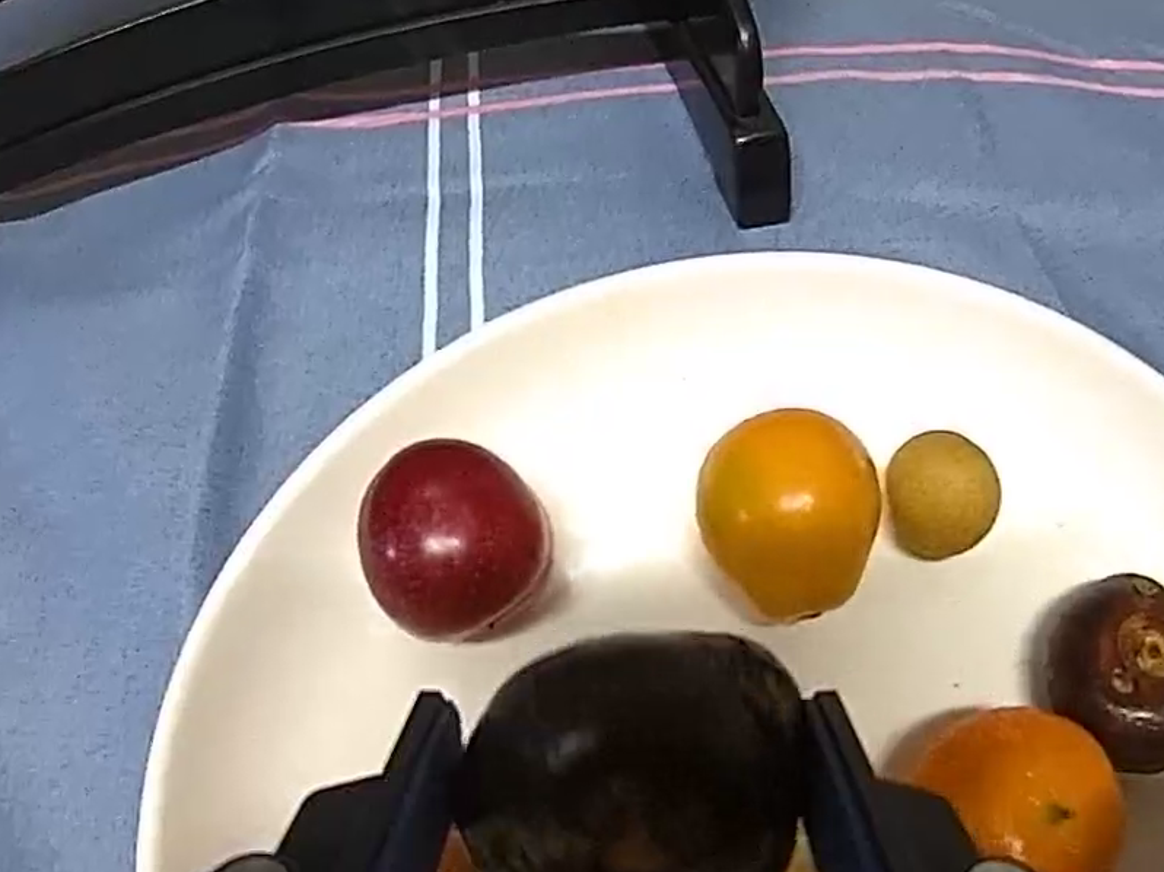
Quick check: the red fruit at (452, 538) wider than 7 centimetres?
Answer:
Nope.
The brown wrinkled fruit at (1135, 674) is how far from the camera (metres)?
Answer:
Approximately 0.153 metres.
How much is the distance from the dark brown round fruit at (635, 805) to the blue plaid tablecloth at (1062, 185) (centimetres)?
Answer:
Approximately 23.5 centimetres.
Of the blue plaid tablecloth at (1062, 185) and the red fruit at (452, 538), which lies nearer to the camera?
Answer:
The red fruit.
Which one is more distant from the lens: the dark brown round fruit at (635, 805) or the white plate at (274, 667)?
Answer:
The white plate.
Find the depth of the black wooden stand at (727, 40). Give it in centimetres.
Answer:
Approximately 23.1 centimetres.
